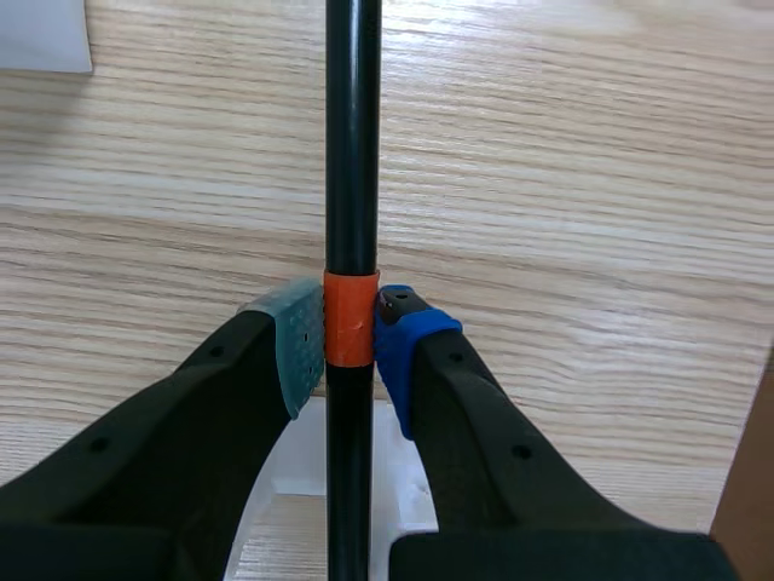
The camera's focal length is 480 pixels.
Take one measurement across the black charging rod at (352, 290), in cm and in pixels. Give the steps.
Physical size ≈ 1.2 cm
Edge pixels: (324, 290), (376, 290)
Size in pixels = 376 - 324 = 52 px
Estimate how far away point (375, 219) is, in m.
0.105
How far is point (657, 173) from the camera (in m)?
0.170
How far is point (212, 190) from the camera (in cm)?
16.1
